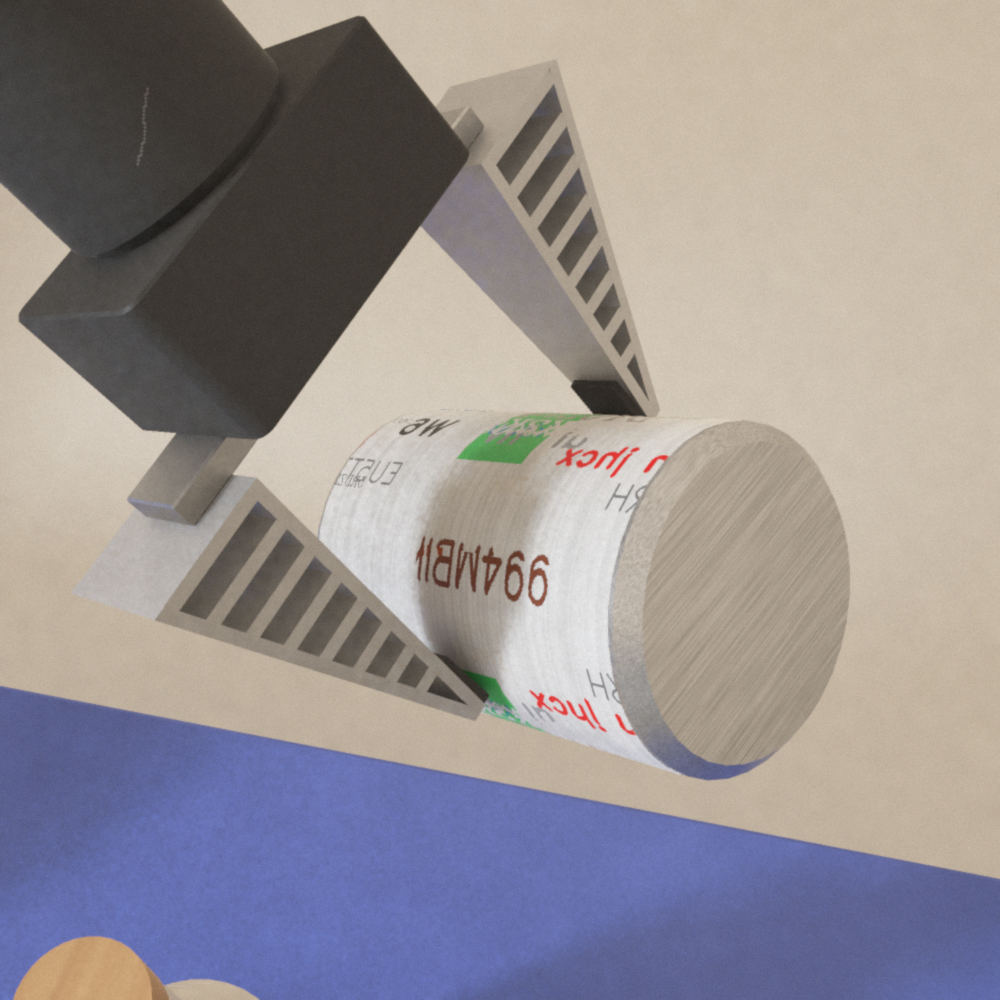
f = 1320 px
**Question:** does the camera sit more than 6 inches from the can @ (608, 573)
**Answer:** Yep.

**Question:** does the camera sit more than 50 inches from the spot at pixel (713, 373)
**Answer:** Yep.

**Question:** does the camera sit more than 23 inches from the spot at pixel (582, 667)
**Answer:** Nope.

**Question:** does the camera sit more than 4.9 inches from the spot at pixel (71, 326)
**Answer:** Yep.

